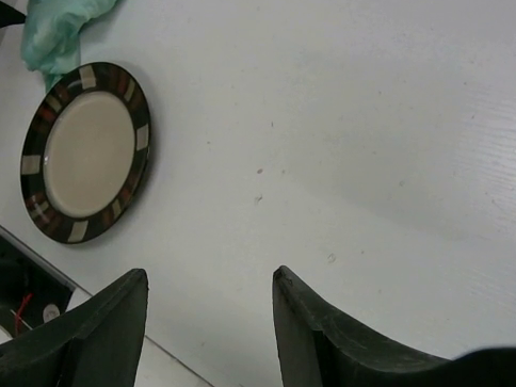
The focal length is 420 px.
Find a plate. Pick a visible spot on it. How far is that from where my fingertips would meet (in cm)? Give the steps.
Where the fingertips would meet: pixel (209, 274), depth: about 14.9 cm
Plate: pixel (87, 141), depth: about 52.3 cm
Forward = object depth - fingertip depth = 52.3 - 14.9 = 37.4 cm
Right of the fingertips: about -16.4 cm
Down from the fingertips: about -11.7 cm
Straight-line distance = sqrt(forward^2 + right^2 + down^2) = sqrt(37.4^2 + (-16.4)^2 + (-11.7)^2) = 42.5 cm
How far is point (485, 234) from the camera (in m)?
0.303
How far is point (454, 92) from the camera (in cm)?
32.0
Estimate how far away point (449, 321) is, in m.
0.310
